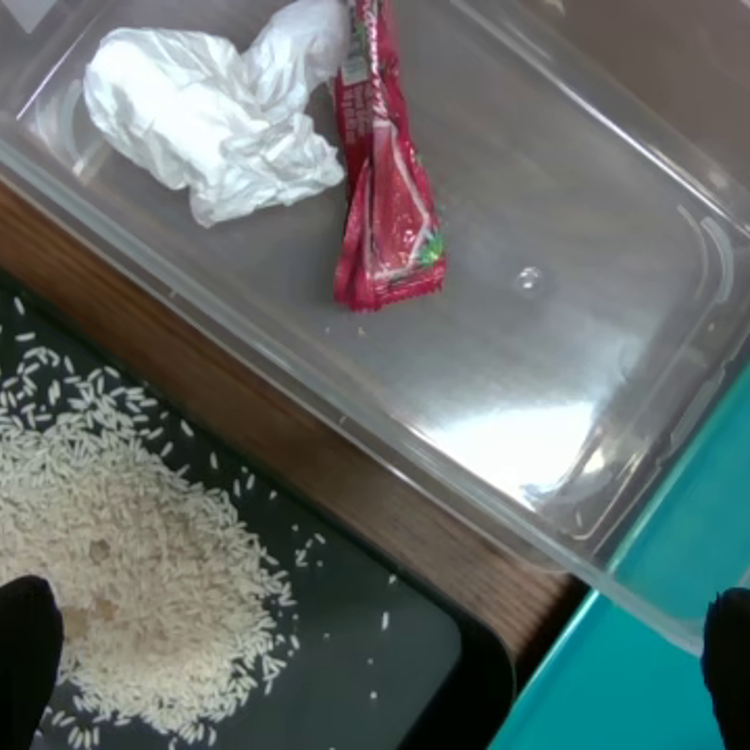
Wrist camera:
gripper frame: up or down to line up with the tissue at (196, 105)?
up
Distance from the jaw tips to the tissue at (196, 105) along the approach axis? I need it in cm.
16.6 cm
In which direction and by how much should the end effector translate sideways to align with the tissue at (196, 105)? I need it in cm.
left: 6.1 cm
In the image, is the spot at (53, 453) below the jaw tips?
no
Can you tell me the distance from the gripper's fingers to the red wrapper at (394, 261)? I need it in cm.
18.0 cm
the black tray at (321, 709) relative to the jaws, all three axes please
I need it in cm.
left: 2.5 cm; down: 16.7 cm; forward: 11.4 cm
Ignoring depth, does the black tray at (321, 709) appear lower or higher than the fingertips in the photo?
lower
